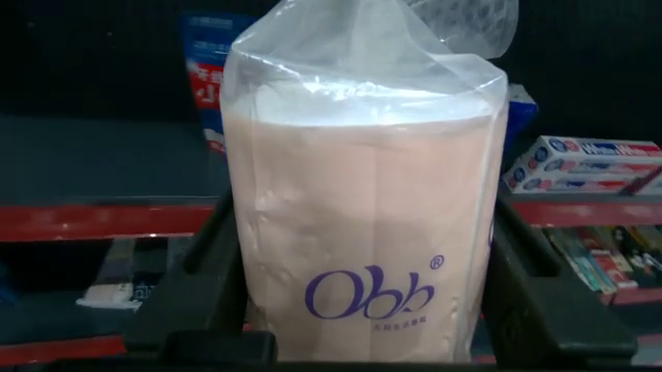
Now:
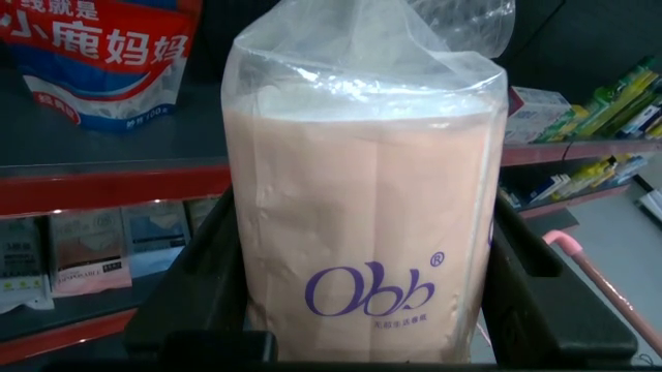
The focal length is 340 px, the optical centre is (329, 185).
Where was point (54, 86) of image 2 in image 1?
[214, 135]
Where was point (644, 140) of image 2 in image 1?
out of view
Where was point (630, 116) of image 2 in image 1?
out of view
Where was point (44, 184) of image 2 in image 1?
[200, 212]
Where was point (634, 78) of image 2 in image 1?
out of view
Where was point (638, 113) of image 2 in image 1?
out of view
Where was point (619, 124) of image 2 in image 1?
out of view
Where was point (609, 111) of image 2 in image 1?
out of view
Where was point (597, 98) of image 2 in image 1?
out of view
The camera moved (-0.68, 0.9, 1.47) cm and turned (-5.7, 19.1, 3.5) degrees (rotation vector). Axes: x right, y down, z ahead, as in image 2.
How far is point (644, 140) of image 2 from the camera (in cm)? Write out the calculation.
Match in image 1: out of view, so can't triangulate
Estimated depth ≈ 112.3 cm
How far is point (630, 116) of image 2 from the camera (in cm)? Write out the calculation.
Match in image 1: out of view, so can't triangulate
Estimated depth ≈ 100.0 cm
